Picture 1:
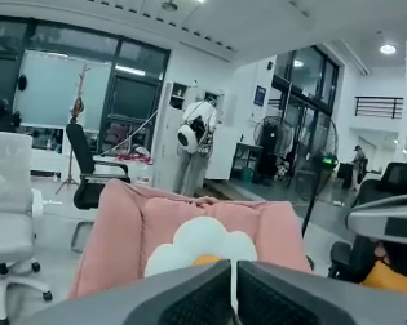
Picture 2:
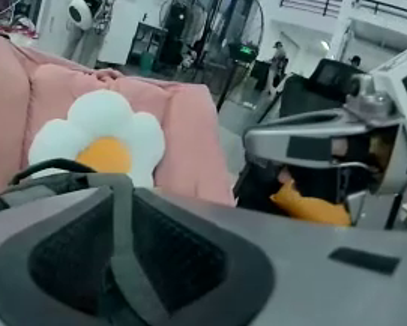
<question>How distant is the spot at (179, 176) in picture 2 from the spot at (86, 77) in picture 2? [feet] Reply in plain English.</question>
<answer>roughly 1.2ft</answer>
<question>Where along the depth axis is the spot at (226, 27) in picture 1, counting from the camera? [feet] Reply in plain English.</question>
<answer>Looks like 9.7ft.</answer>
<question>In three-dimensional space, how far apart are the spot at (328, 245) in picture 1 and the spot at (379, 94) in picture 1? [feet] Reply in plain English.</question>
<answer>Close to 22.8ft.</answer>
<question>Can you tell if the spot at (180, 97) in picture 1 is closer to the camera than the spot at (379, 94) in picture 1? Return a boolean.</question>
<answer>True</answer>
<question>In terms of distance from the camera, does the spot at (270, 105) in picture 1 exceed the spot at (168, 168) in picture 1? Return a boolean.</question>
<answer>True</answer>
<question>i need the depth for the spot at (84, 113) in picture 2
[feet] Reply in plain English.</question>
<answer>It's roughly 1.5ft from the lens.</answer>
